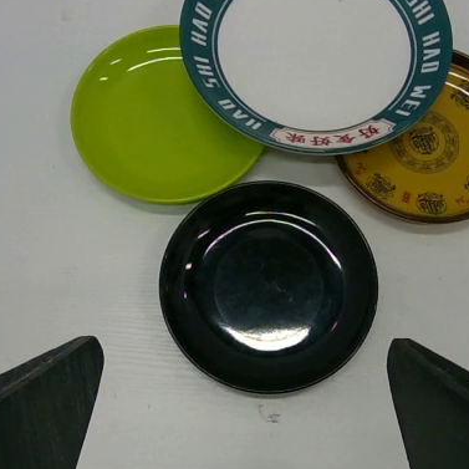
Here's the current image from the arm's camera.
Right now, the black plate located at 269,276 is 20 cm from the gripper tips.
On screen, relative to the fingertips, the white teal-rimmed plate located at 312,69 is higher.
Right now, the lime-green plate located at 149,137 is 27 cm from the gripper tips.
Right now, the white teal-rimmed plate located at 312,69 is 29 cm from the gripper tips.
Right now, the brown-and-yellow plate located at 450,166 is 29 cm from the gripper tips.
